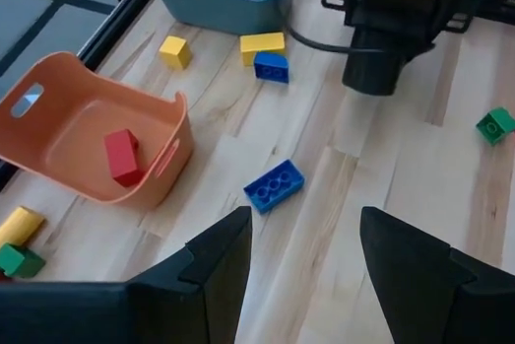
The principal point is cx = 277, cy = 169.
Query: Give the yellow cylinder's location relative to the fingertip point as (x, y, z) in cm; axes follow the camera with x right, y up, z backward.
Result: (-29.6, -4.2, -24.3)
